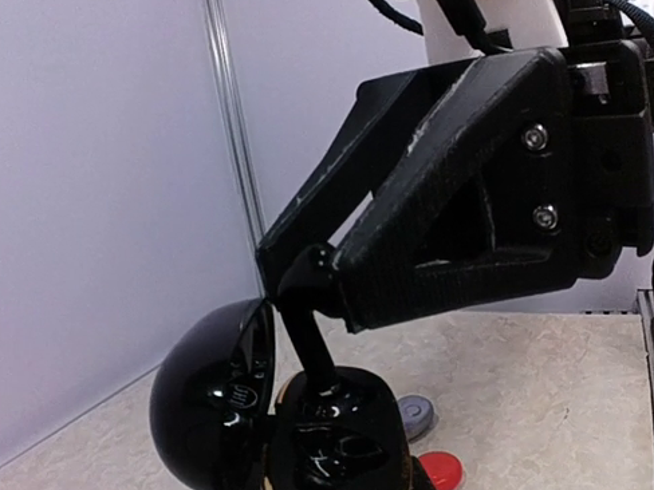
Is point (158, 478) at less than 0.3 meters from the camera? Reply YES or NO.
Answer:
NO
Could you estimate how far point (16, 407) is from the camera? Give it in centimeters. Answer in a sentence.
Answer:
Point (16, 407) is at a depth of 54.8 centimeters.
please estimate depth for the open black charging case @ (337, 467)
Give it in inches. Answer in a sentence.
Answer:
The camera is separated from the open black charging case @ (337, 467) by 2.8 inches.
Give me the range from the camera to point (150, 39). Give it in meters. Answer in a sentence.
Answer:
The depth of point (150, 39) is 0.762 meters.
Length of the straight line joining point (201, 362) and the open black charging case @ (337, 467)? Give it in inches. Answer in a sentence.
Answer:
Measured in 3D, the distance from point (201, 362) to the open black charging case @ (337, 467) is 1.2 inches.
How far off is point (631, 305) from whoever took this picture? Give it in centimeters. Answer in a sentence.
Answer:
Relative to the camera, point (631, 305) sits at a depth of 66.9 centimeters.
